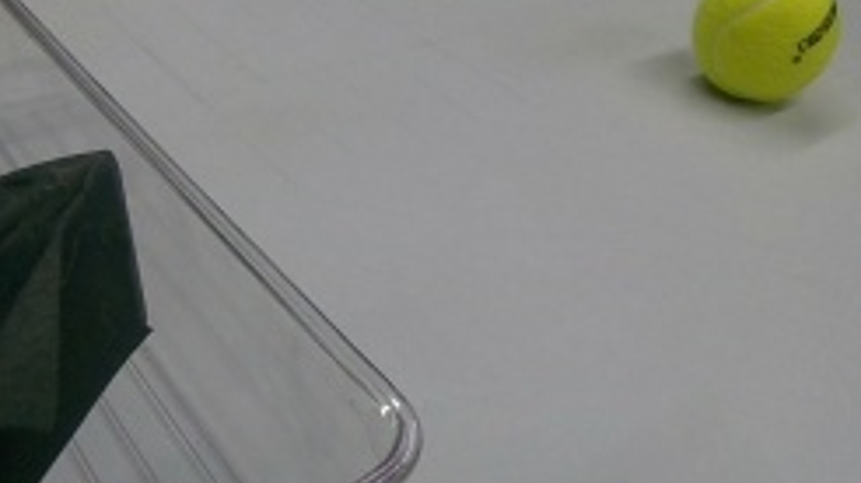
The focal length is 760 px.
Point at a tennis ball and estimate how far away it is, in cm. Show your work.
Location: (764, 29)
Edges: (694, 28), (838, 28)
Span in the image = 838 - 694 = 144 px
Real span ≈ 6.3 cm
Distance = focal length × real span / span in the image = 760 × 6.3 / 144 = 33.2 cm
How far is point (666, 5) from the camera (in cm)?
47.2
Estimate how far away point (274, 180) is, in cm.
27.1
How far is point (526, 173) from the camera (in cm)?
29.7
